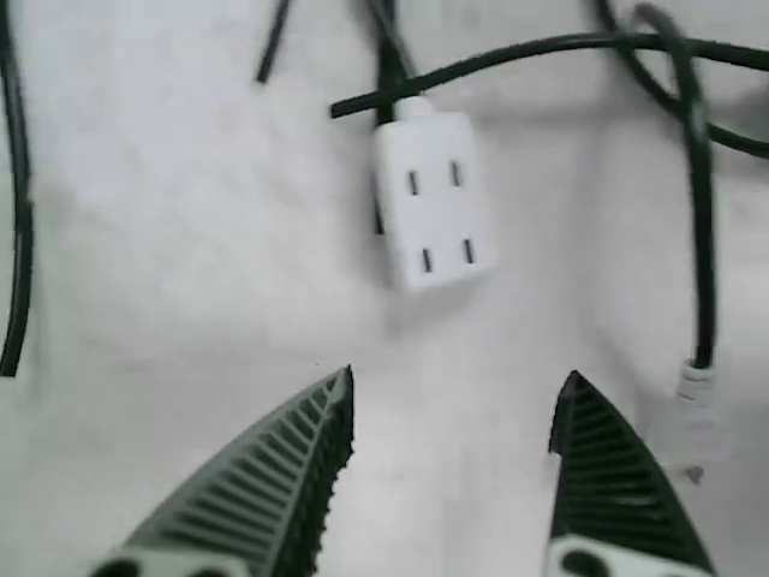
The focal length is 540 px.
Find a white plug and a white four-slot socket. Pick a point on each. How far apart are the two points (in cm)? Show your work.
White plug: pixel (695, 406), depth ≈ 17.9 cm
White four-slot socket: pixel (434, 218), depth ≈ 16.7 cm
Gap in the image plane ≈ 10.6 cm
Depth gap = 17.9 - 16.7 = 1.2 cm
Straight-line distance = sqrt(gap in the image plane^2 + depth gap^2) = sqrt(10.6^2 + 1.2^2) = 10.7 cm
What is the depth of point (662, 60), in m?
0.17
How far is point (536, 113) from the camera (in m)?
0.17
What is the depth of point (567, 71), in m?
0.17
